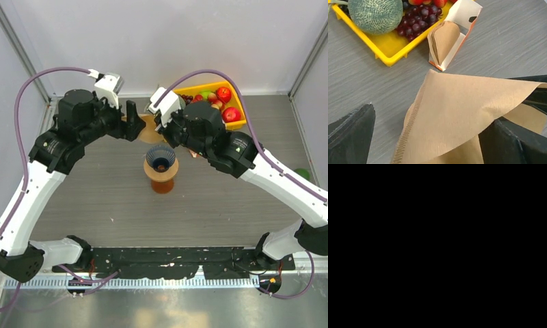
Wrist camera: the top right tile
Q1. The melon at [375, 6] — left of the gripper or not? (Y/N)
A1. Y.

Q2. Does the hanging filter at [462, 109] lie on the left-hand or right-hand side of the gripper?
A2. Right.

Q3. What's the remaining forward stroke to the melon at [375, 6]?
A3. About 12.6 inches.

